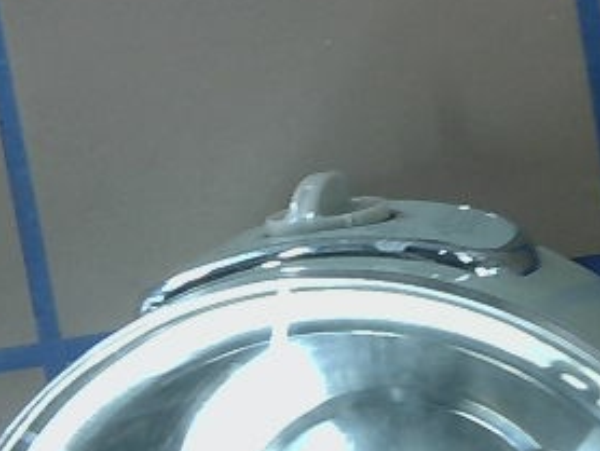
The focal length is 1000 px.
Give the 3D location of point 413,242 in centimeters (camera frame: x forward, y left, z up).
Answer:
(27.2, -3.1, -0.5)

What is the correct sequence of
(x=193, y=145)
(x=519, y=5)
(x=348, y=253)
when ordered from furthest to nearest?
(x=193, y=145)
(x=519, y=5)
(x=348, y=253)

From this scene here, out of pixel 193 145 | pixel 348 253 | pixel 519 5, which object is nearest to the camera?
pixel 348 253

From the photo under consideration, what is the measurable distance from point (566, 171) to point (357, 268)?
0.468 feet

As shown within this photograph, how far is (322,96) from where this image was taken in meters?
0.40

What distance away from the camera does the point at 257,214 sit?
40.7 centimetres

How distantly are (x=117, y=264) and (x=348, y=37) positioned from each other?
0.13m

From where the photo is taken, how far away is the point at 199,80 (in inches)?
16.10

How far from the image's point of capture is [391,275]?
259mm

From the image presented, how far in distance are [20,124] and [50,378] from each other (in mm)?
106

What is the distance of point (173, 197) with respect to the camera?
16.38 inches

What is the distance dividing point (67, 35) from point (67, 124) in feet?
0.12

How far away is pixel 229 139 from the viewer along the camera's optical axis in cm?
40.7

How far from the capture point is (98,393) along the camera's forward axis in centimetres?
28.6

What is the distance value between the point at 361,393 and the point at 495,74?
0.14 meters

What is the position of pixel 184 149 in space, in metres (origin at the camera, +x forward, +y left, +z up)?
(0.413, 0.046, 0.031)

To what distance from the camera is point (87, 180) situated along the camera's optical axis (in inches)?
16.77

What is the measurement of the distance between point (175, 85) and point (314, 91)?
0.187 feet

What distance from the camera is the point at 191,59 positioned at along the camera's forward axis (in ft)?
1.34

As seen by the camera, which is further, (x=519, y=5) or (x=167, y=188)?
(x=167, y=188)

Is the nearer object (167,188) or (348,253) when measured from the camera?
(348,253)

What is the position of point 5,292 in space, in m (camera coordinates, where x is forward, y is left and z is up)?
(0.440, 0.121, -0.028)

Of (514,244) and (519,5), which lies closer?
(514,244)
